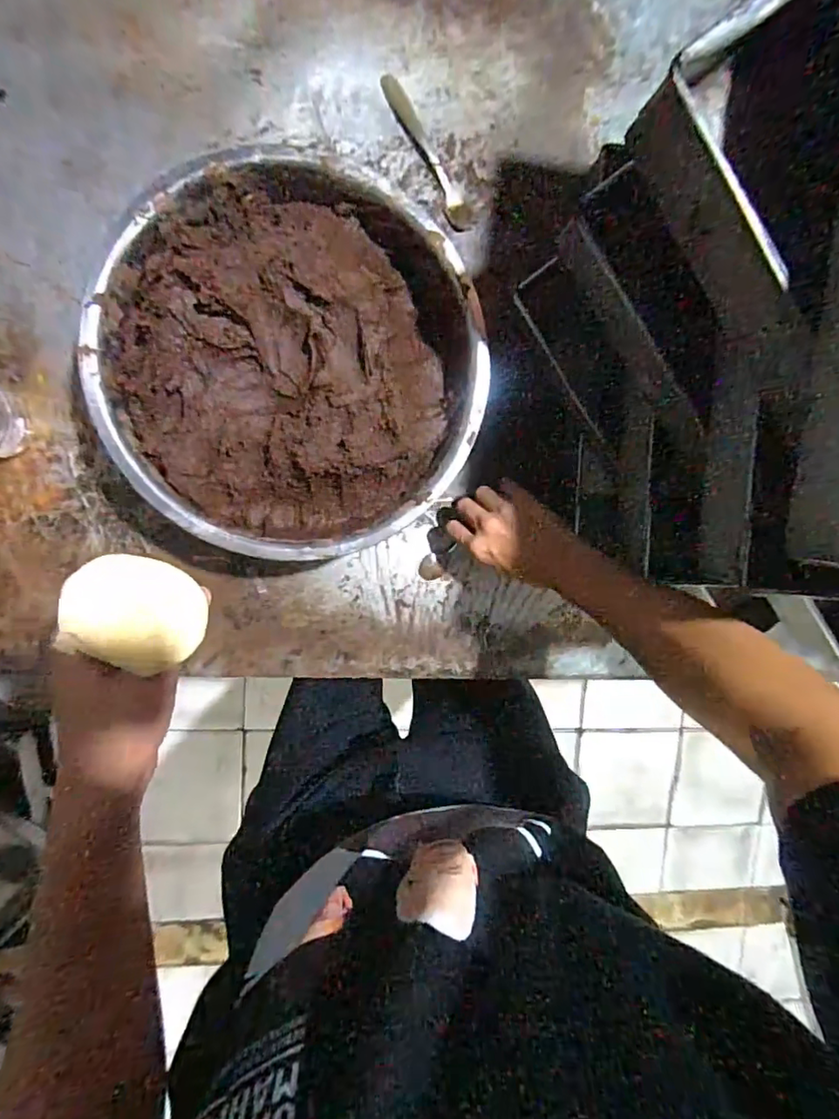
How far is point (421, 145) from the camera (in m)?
0.605
